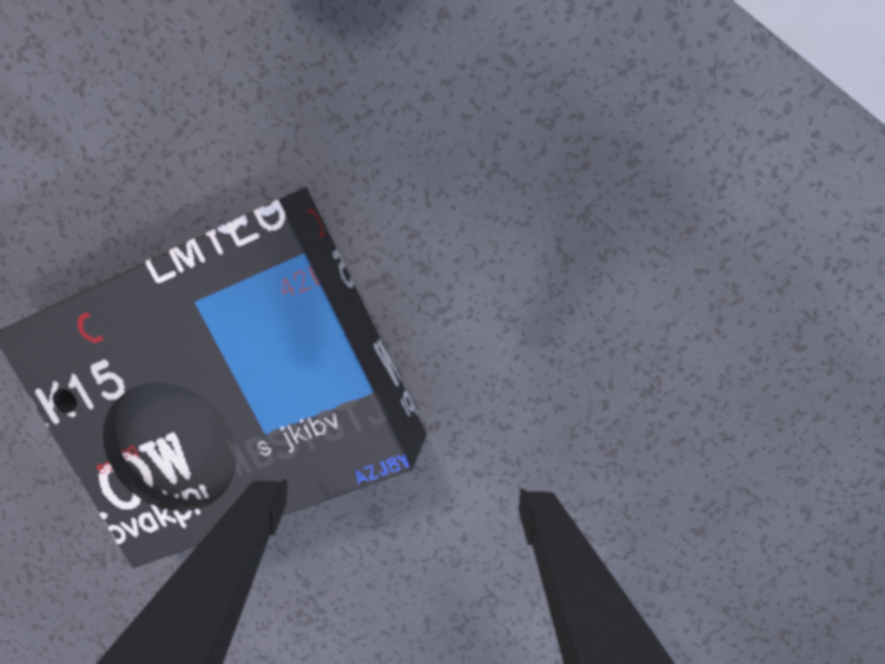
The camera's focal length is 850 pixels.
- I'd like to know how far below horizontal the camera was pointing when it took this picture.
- 70°
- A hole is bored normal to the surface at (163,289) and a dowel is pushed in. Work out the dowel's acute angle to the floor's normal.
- 0°
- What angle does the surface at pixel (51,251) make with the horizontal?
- 0°
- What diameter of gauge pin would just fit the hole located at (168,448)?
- 4 cm
